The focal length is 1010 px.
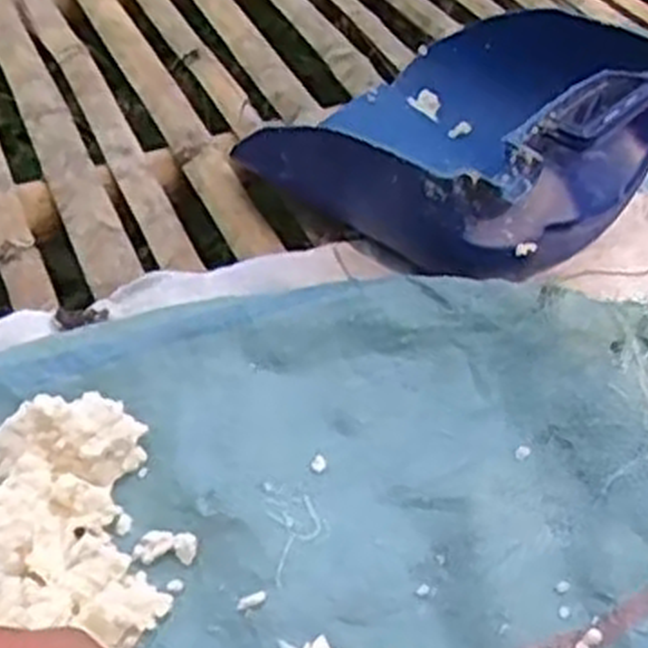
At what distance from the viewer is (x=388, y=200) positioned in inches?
30.06

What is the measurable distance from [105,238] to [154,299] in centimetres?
12.0

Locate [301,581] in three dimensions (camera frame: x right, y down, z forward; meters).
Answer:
(-0.013, 0.156, 0.628)

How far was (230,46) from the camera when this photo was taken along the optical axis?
113.9 centimetres

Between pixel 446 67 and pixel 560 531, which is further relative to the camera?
pixel 446 67

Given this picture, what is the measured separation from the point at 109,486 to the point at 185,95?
49.9 centimetres

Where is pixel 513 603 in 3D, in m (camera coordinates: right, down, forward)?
(0.116, 0.171, 0.623)

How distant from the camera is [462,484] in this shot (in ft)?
2.218

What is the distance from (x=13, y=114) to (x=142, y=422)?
469 mm

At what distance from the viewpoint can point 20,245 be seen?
2.952 feet

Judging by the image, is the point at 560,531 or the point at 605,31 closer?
the point at 560,531

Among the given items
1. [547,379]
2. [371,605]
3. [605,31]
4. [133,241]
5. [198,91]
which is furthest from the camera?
[198,91]

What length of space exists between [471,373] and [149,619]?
27.0cm

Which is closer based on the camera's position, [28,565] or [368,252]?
[28,565]

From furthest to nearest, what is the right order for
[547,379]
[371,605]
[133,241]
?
1. [133,241]
2. [547,379]
3. [371,605]

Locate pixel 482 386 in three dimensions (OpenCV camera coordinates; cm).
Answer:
(11.3, 4.5, 72.0)

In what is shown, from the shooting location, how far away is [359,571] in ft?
2.099

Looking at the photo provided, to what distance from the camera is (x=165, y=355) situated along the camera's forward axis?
2.440 feet

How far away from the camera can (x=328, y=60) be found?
3.605 feet

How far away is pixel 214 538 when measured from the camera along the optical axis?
65.5cm

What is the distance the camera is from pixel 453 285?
0.740 meters

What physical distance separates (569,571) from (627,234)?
32.2 centimetres

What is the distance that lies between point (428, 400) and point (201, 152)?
382mm
